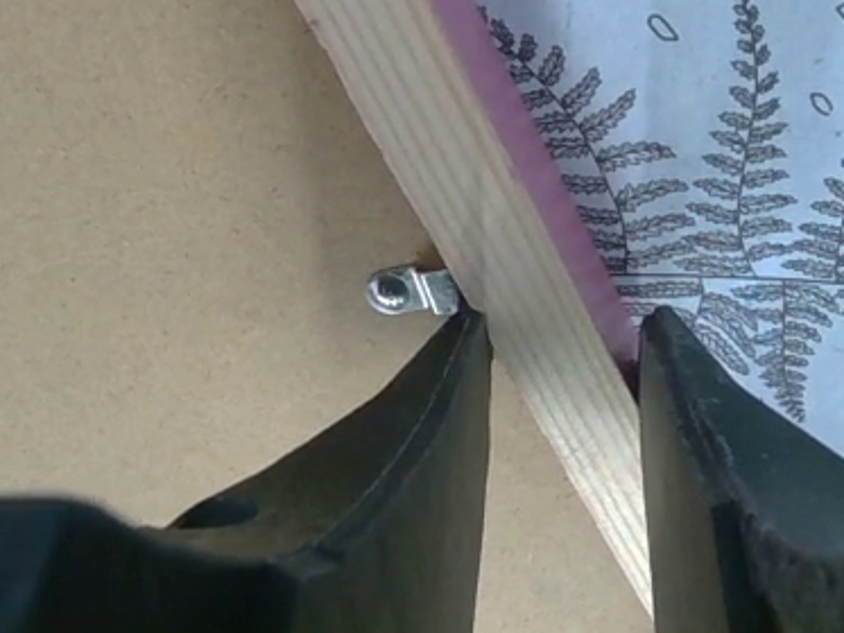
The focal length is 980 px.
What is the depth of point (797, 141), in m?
0.145
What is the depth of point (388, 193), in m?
0.144
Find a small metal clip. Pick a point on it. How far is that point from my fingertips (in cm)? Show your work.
Where the fingertips would meet: at (562, 328), depth ≈ 14.9 cm
Small metal clip: at (401, 288), depth ≈ 15.0 cm
Forward = object depth − fingertip depth = 15.0 − 14.9 = 0.1 cm
Right of the fingertips ≈ -2.5 cm
Down from the fingertips ≈ -0.6 cm
Distance = √(forward² + right² + down²) = √(0.1² + (-2.5)² + (-0.6)²) = 2.6 cm
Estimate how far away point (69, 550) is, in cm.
3.3
